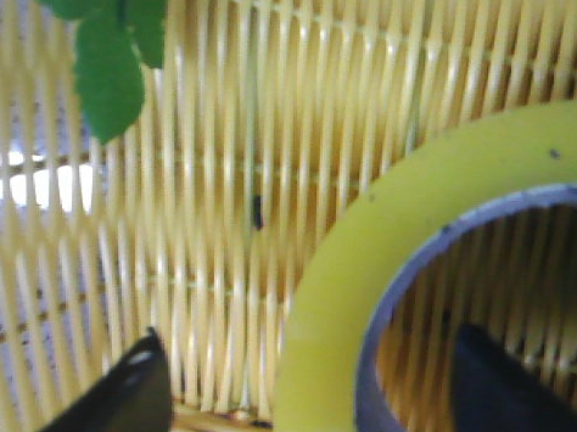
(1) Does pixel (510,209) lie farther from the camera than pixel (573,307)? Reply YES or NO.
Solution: NO
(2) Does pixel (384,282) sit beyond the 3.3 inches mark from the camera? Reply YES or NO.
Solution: YES
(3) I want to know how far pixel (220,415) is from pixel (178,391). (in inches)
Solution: 0.6 inches
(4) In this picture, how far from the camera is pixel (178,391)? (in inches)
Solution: 7.2 inches
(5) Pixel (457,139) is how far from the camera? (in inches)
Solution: 4.4 inches
